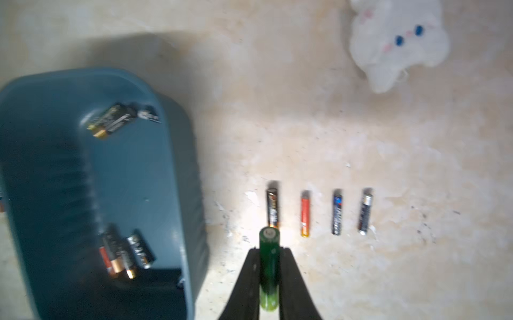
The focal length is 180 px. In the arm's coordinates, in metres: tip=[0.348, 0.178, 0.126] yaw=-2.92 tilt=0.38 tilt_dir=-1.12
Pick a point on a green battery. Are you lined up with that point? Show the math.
Green battery: pixel (269, 240)
Where the gripper would land: (270, 261)
Offset right in the picture ≈ 0.000 m
Offset up in the picture ≈ 0.018 m
Picture right, in the arm's axes = (cos(yaw), sin(yaw)) = (cos(-2.92), sin(-2.92)) = (-0.976, -0.220)
Picture up, in the arm's axes = (-sin(yaw), cos(yaw)) = (0.220, -0.976)
Move = offset right * picture right + offset up * picture up = 0.000 * (-0.976, -0.220) + 0.018 * (0.220, -0.976) = (0.004, -0.018) m
Target = tip + move = (0.348, 0.178) + (0.004, -0.018) = (0.352, 0.160) m
Length of the move = sqrt(0.004^2 + (-0.018)^2) = 0.018 m
Lined up (within 0.02 m)? 0.018 < 0.02, so yes
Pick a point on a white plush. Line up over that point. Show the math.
White plush: pixel (397, 42)
Where the gripper would land: (270, 261)
Offset right in the picture ≈ 0.098 m
Offset up in the picture ≈ 0.135 m
Picture right, in the arm's axes = (cos(yaw), sin(yaw)) = (cos(-2.92), sin(-2.92)) = (-0.976, -0.220)
Picture up, in the arm's axes = (-sin(yaw), cos(yaw)) = (0.220, -0.976)
Move = offset right * picture right + offset up * picture up = 0.098 * (-0.976, -0.220) + 0.135 * (0.220, -0.976) = (-0.066, -0.153) m
Target = tip + move = (0.348, 0.178) + (-0.066, -0.153) = (0.282, 0.025) m
Length of the move = sqrt((-0.066)^2 + (-0.153)^2) = 0.167 m
Lined up before the move (within 0.02 m)? 0.167 >= 0.02, so no
